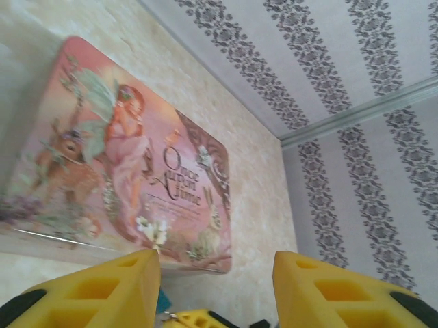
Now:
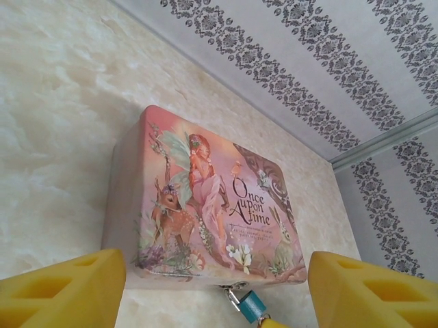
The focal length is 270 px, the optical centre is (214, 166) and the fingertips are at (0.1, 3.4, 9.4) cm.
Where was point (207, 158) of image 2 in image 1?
[137, 116]
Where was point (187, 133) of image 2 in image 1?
[118, 81]
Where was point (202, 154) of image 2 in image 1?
[132, 109]
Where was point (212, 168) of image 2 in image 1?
[141, 128]
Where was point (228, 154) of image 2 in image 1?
[166, 118]
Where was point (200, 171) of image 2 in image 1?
[124, 127]
